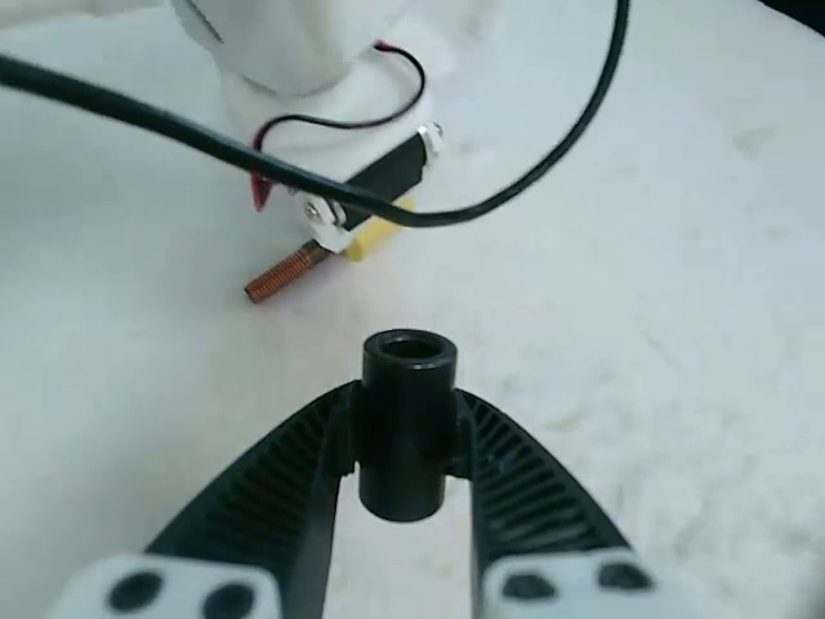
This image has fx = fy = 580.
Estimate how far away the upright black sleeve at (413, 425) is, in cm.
12.8
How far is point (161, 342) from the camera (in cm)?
23.6
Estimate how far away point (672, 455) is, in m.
0.227
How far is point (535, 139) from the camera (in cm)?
28.6
